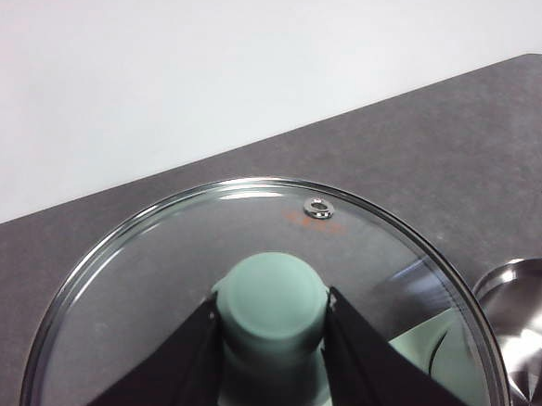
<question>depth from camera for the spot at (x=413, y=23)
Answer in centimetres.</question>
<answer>67.6cm</answer>
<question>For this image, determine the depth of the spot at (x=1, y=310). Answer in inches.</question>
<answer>18.1in</answer>
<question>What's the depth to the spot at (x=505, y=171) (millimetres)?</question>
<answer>617mm</answer>
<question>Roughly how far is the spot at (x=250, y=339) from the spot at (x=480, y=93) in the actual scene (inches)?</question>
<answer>31.4in</answer>
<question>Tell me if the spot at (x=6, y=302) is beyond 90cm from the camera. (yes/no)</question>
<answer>No</answer>
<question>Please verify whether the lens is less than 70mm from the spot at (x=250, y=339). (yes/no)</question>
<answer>No</answer>
